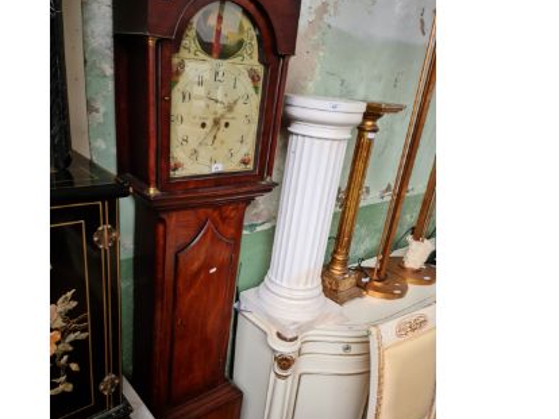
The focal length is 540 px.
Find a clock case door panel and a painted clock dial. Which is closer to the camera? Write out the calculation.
Clock case door panel: pixel (184, 302), depth: about 167.2 cm
Painted clock dial: pixel (215, 93), depth: about 144.7 cm
Depths: 144.7 < 167.2
Closer to the camera: painted clock dial
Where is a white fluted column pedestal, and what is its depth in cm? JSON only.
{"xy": [304, 211], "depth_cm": 187.8}
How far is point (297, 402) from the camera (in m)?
2.053
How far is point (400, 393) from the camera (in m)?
1.814
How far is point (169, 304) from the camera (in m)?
1.639
